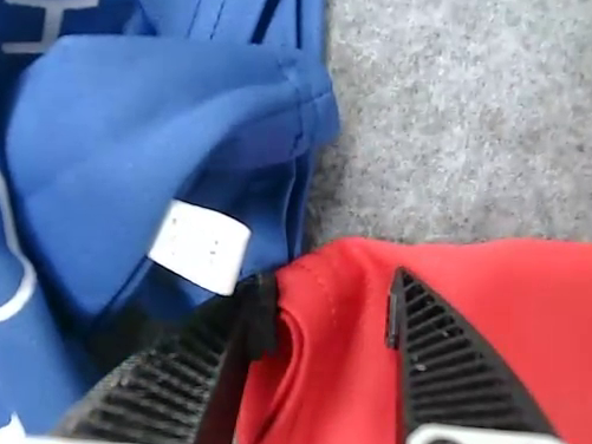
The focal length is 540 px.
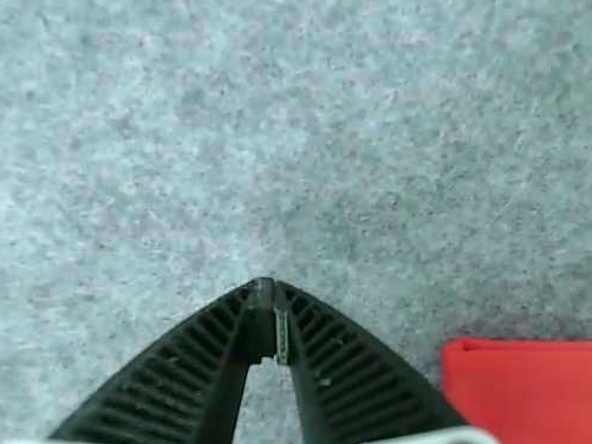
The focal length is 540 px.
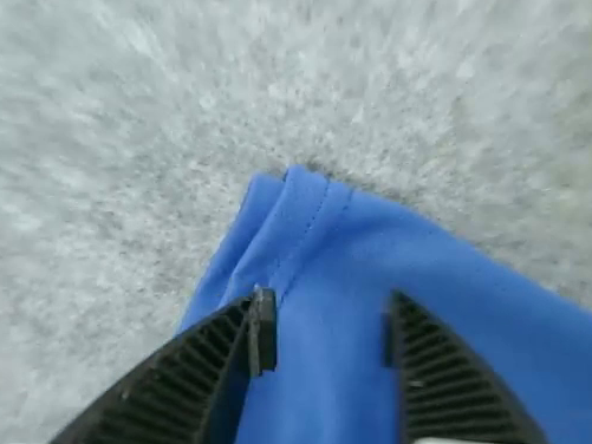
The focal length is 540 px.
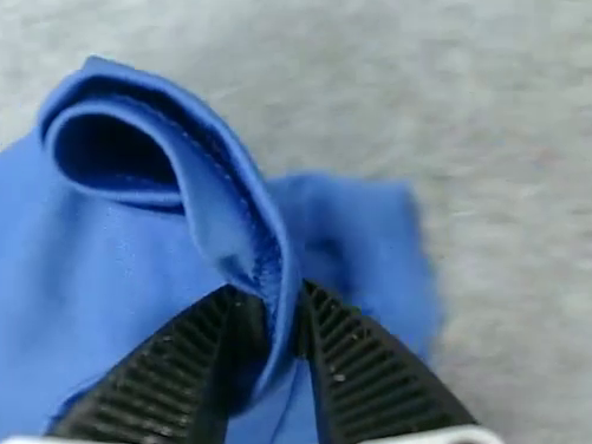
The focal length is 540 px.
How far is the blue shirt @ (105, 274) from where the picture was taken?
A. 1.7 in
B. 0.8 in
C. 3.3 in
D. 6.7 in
D

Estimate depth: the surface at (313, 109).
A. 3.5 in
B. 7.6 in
B

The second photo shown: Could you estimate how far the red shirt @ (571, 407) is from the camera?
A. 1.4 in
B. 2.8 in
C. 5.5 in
C

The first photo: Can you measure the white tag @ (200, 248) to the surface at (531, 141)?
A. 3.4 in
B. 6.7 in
A

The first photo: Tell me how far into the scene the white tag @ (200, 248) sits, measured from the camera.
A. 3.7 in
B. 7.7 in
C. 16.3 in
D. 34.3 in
A

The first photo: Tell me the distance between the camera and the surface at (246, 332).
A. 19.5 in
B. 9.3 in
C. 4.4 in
C

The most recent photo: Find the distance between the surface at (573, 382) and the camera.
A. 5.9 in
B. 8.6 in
B

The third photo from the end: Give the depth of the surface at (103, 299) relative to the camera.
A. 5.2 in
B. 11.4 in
A

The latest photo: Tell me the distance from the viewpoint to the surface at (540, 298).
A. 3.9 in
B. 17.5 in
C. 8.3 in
C

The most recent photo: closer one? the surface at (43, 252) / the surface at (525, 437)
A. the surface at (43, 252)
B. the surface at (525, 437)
A

